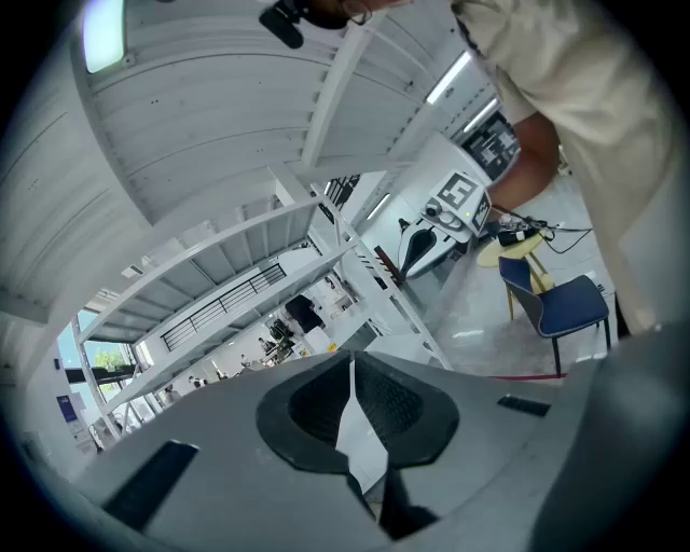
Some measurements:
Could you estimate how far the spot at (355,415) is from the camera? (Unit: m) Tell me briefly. The spot at (355,415) has a depth from the camera of 0.76 m.
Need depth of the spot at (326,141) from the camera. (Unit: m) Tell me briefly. From the viewpoint of this photo, the spot at (326,141) is 1.83 m away.
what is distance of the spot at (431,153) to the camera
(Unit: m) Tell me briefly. Measured from the camera, the spot at (431,153) is 3.31 m away.
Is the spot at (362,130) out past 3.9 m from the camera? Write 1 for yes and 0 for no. 0
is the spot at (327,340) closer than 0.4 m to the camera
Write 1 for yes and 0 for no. 0
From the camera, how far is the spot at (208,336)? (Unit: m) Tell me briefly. The range from the camera to the spot at (208,336) is 0.58 m.
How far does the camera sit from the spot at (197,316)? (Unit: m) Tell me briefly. The camera is separated from the spot at (197,316) by 4.83 m.
